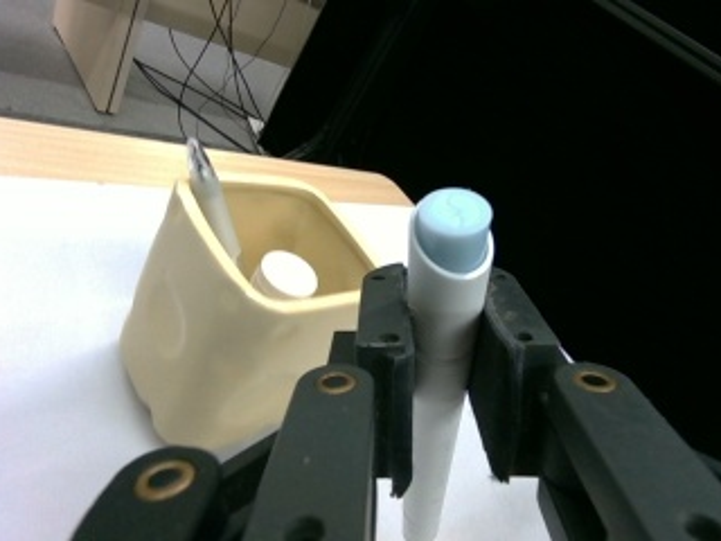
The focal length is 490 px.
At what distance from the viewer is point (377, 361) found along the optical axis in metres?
0.079

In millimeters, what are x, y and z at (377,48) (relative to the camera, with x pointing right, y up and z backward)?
(48, 595, -1308)

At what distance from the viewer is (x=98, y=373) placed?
252 mm

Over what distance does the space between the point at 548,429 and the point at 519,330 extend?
16 mm

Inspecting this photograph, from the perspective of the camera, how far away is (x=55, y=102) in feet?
5.173

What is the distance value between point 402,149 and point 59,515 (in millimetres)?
1306

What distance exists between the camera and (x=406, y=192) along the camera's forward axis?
4.653ft

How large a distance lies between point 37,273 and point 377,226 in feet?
1.018

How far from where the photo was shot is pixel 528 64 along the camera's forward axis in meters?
1.136

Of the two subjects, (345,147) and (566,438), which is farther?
(345,147)

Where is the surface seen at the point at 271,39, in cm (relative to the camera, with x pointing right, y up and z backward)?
(-30.8, 81.2, -174.1)

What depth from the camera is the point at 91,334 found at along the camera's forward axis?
0.265 metres

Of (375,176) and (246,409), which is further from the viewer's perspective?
(375,176)

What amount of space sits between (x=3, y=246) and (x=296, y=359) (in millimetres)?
186

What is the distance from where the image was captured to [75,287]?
0.281 metres

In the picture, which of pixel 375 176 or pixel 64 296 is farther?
pixel 375 176

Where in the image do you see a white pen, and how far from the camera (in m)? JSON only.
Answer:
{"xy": [442, 339], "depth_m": 0.091}

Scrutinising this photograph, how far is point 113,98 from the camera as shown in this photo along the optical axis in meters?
1.634
